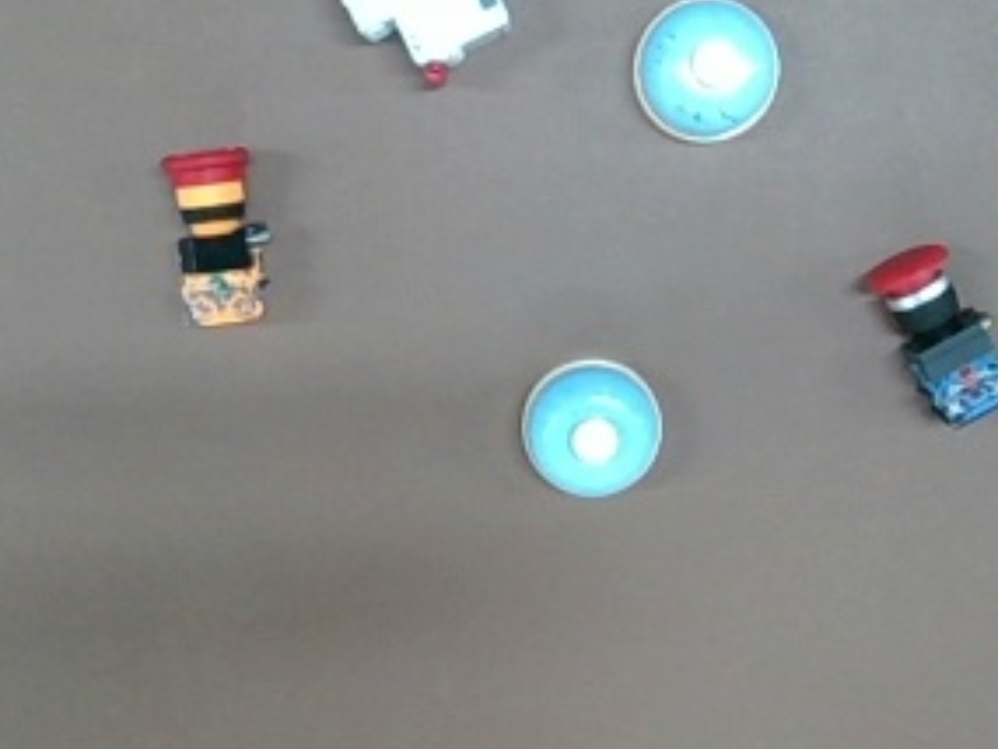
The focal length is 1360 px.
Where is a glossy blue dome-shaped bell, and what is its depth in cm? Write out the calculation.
Pixel: (702, 54)
Endpoints: (635, 70), (779, 70)
Apparent size = 779 - 635 = 144 px
Physical size: about 6.2 cm
Distance = focal length * physical size / apparent size = 1360 * 6.2 / 144 = 58.6 cm
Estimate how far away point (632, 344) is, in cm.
62.8
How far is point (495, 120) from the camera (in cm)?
61.5
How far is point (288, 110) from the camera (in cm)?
61.3
